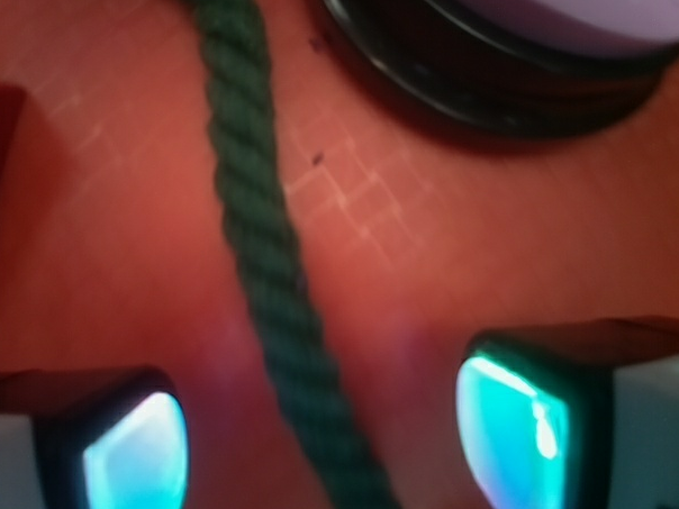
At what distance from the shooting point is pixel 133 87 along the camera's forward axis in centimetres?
7.4

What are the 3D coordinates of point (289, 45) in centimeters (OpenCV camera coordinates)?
(-1.1, -4.4, 7.7)

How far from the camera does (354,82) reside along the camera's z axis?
7.8 centimetres

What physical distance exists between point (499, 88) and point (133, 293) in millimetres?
81

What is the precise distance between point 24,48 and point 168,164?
0.141 ft

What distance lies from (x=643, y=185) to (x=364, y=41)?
0.246 feet

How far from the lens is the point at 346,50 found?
0.078m

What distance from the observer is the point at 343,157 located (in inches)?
3.08

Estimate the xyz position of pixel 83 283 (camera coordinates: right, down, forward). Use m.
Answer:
(-0.053, 0.006, 0.073)

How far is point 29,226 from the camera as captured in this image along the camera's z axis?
72 mm

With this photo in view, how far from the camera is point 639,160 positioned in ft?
0.282

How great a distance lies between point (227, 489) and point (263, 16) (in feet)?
0.332

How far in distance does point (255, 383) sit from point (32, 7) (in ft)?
0.319

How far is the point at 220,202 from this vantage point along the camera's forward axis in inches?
2.98

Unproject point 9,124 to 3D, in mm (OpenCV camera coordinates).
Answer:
(-70, -28, 70)

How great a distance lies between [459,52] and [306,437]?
0.078 metres

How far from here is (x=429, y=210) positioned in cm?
8.0

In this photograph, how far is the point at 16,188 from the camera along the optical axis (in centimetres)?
7.1
